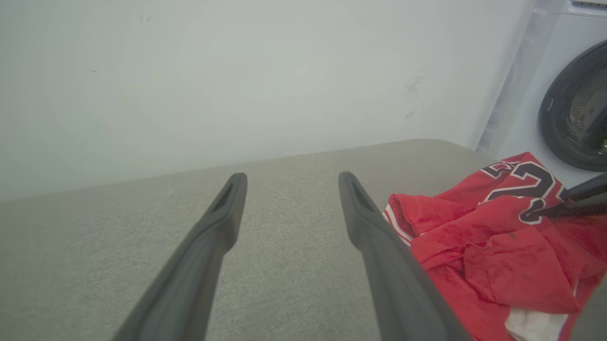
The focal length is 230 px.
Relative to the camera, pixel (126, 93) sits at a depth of 17.9 inches.
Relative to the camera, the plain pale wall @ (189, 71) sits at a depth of 19.0 inches.
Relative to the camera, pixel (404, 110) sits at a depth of 31.0 inches.
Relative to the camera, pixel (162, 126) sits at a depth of 19.9 inches.
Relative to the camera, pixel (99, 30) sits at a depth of 15.6 inches.
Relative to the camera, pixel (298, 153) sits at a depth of 27.0 inches.
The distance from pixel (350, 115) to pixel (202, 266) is 27.0 inches.
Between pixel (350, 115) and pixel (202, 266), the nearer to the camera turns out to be pixel (202, 266).
